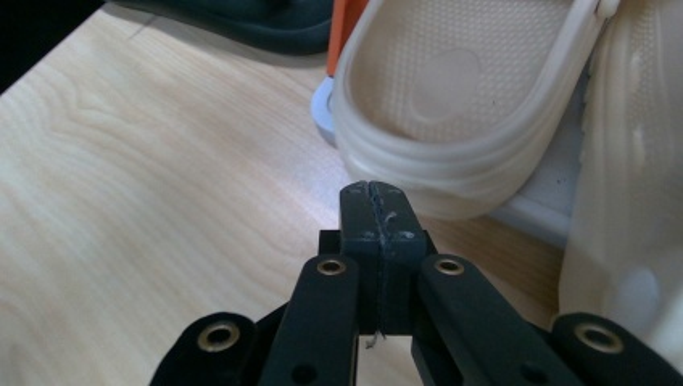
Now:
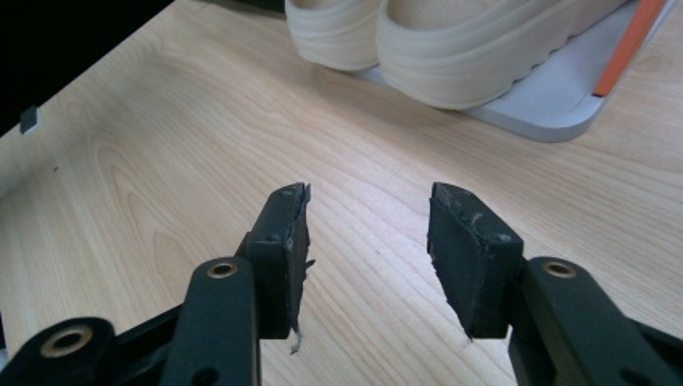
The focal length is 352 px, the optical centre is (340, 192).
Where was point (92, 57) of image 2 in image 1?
out of view
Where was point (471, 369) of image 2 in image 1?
out of view
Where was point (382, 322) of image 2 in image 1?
out of view
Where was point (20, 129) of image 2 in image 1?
out of view
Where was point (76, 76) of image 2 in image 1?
out of view
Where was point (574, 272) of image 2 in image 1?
on the gripper
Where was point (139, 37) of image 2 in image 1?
[38, 80]
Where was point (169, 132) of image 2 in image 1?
[111, 280]
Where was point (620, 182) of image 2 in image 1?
out of view
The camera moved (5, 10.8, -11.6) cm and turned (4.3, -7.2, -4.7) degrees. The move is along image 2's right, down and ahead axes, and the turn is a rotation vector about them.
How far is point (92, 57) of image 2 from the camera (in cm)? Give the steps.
Same point in image 1: out of view, so can't triangulate
Estimated depth ≈ 46.0 cm
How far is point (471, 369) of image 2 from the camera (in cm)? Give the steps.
Same point in image 1: out of view, so can't triangulate
Estimated depth ≈ 15.4 cm
